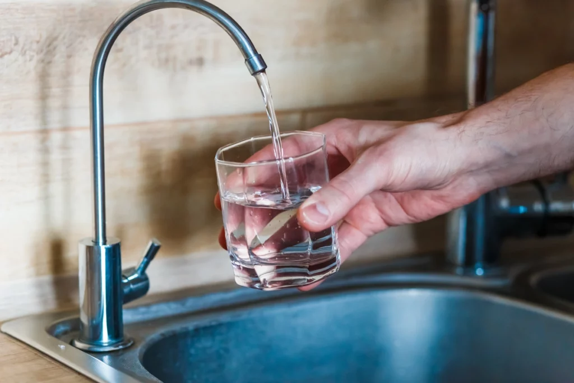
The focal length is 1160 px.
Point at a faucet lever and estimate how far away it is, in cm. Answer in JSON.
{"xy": [148, 255], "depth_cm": 84.2}
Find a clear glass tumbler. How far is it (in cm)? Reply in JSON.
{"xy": [275, 212], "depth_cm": 72.4}
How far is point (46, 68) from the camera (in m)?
0.839
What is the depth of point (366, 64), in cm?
98.8
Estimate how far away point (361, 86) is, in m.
0.990
